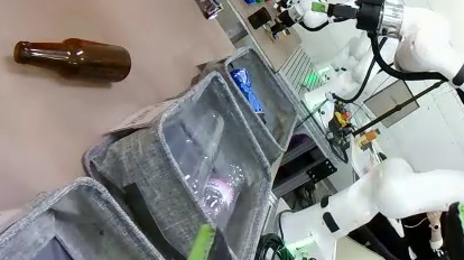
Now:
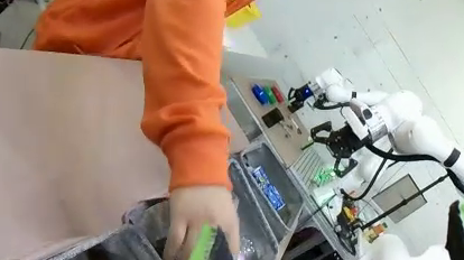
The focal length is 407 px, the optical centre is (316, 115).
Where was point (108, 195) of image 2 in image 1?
[62, 133]
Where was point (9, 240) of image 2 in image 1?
out of view
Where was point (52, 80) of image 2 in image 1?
out of view
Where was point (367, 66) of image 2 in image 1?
out of view
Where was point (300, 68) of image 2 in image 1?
out of view
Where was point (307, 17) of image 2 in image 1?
out of view
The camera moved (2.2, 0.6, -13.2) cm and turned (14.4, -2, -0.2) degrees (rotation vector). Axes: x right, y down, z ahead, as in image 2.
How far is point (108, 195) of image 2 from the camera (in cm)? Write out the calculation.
Same point in image 1: (62, 133)
Lens distortion: too large to triangulate
Depth by eye ≈ 54.8 cm
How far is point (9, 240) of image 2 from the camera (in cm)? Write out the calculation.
Same point in image 1: out of view, so can't triangulate
Depth by eye ≈ 33.9 cm
